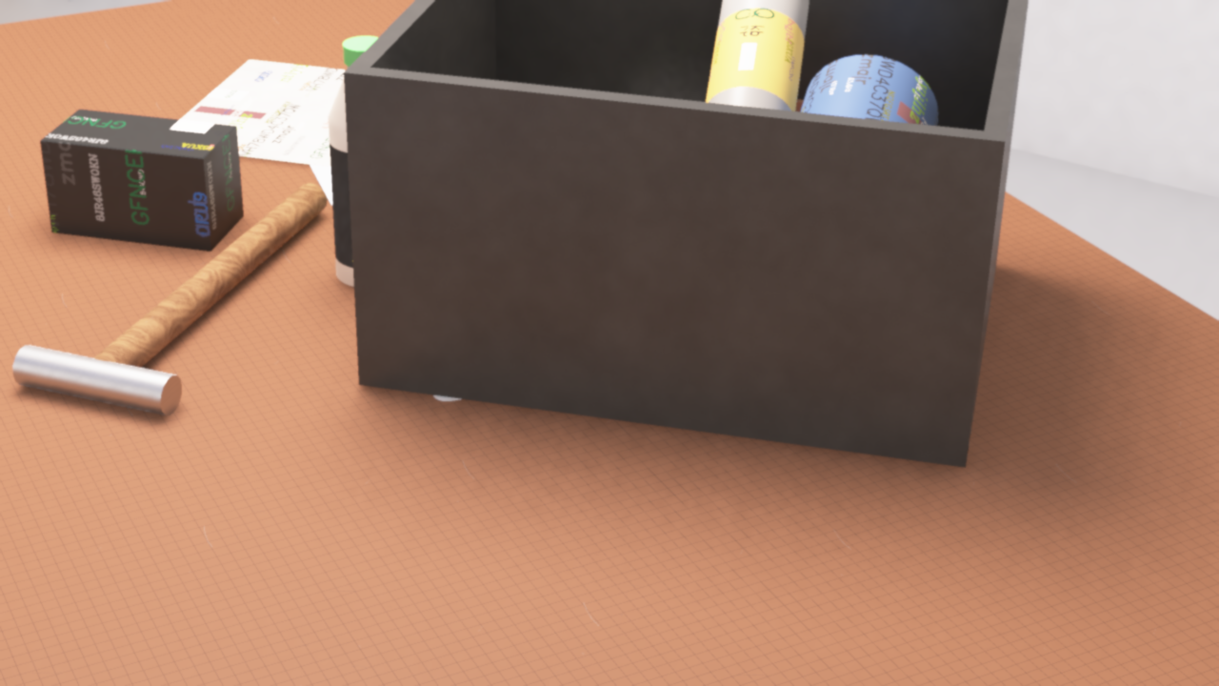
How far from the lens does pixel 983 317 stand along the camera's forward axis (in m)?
1.200

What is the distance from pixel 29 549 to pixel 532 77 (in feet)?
1.809

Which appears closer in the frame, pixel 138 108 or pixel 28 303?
pixel 28 303

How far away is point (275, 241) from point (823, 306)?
1.528ft

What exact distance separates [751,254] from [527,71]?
0.362 meters

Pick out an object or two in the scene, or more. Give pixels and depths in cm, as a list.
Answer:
- box [143,179]: 148.7 cm

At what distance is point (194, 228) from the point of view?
1.497 meters

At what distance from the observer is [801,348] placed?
123.8cm

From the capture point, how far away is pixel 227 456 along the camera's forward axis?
125.1 cm

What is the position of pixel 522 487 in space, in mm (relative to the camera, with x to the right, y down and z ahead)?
(-53, 88, 1226)

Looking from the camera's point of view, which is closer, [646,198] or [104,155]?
[646,198]

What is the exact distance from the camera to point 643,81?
1.492 meters

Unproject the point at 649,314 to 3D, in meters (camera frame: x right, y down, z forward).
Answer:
(0.025, -0.018, 1.252)

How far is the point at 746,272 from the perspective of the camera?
4.012ft

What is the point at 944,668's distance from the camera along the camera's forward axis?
107.6cm

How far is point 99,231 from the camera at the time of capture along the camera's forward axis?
4.978 ft

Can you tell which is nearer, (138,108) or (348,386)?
(348,386)

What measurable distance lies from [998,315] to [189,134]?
61.5 centimetres
